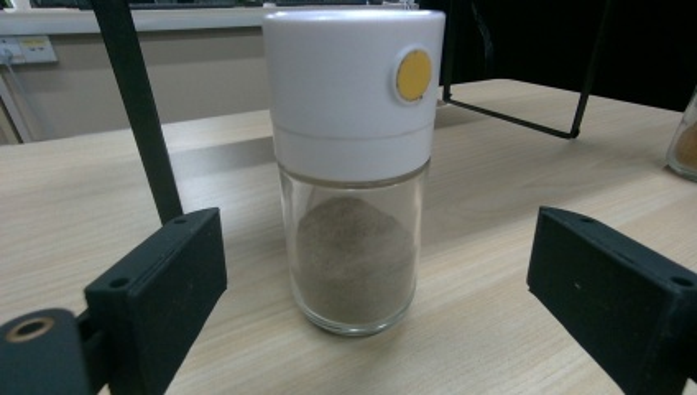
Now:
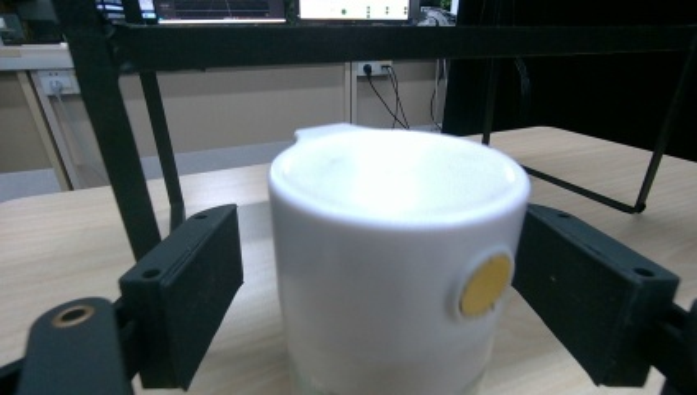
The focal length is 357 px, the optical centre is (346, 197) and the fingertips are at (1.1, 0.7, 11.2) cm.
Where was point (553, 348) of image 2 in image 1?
[494, 225]
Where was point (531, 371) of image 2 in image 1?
[476, 239]
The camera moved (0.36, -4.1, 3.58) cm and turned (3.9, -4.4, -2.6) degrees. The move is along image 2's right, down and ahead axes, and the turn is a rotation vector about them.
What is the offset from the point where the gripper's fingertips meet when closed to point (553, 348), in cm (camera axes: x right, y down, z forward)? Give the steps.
Same point in image 1: (494, 225)
Lens distortion: small
Without the rotation = (494, 225) rotated by (-3.9, 4.4, 2.6) degrees = (527, 259)
Shift in y = 259 - 348 = -89 px
Pixels from centre = 259 - 197 = 62 px
Depth = (focal length * move down - pixels from centre * move ahead) / shift = (357 * (-4.1) - 62 * 3.58) / (-89) = (-1463.7 - 221.96) / (-89) = -1685.66 / (-89) = 18.9 cm
Right of the camera: about 11.1 cm
Down from the camera: about 8.1 cm
Offset = (right, down, depth) - fingertips = (11.1, 8.1, 18.9) - (1.1, 0.7, 11.2) = (10.0, 7.4, 7.7) cm
Would the fingertips close on that exact spot? no
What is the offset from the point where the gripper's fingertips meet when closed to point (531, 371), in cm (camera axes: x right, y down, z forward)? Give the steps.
Same point in image 1: (476, 239)
Lens distortion: small
Without the rotation = (476, 239) rotated by (-3.9, 4.4, 2.6) degrees = (507, 272)
Shift in y = 272 - 371 = -99 px
Pixels from centre = 272 - 197 = 75 px
Depth = (focal length * move down - pixels from centre * move ahead) / shift = (357 * (-4.1) - 75 * 3.58) / (-99) = (-1463.7 - 268.5) / (-99) = -1732.2 / (-99) = 17.5 cm
Right of the camera = (x - centre x) * depth / focal length = (531 - 346) * 17.5 / 357 = 9.1 cm
Down from the camera = (y - centre y) * depth / focal length = (371 - 197) * 17.5 / 357 = 8.5 cm
Offset = (right, down, depth) - fingertips = (9.1, 8.5, 17.5) - (1.1, 0.7, 11.2) = (8.0, 7.8, 6.3) cm
Would the fingertips close on that exact spot? no
